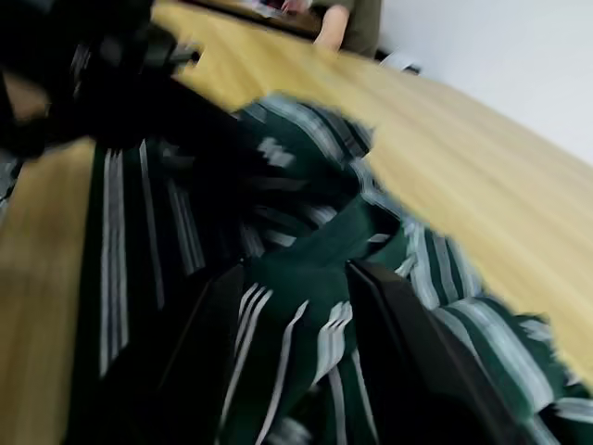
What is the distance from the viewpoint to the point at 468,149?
0.438 metres

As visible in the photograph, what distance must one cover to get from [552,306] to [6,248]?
13.55 inches

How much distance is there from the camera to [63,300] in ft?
0.413

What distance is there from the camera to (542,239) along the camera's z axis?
11.29 inches

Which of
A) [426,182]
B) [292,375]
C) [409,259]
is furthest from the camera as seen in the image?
[426,182]

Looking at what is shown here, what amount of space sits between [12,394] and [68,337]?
0.025m

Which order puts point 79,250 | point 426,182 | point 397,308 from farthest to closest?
point 426,182 → point 79,250 → point 397,308

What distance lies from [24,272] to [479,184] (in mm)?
425

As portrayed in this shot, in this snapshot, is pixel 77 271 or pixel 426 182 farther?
pixel 426 182

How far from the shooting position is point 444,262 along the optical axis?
19.9cm

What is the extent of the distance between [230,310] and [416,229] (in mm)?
177

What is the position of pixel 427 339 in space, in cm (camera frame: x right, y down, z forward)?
(2.8, 2.2, 6.1)

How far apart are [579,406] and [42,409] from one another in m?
0.246

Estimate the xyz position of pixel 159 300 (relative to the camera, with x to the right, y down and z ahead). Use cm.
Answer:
(-6.5, 2.9, 13.4)

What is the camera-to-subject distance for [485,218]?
0.287m

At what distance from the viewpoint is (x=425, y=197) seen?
0.933 feet

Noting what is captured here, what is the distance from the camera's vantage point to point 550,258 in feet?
0.861

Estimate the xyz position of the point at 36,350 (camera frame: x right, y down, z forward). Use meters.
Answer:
(-0.103, 0.044, 0.110)

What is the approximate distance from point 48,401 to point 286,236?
123 mm

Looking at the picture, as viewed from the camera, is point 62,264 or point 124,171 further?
point 124,171

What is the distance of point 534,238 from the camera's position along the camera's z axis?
28.4 cm

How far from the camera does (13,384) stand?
0.101 meters

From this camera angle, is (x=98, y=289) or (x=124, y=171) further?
(x=124, y=171)
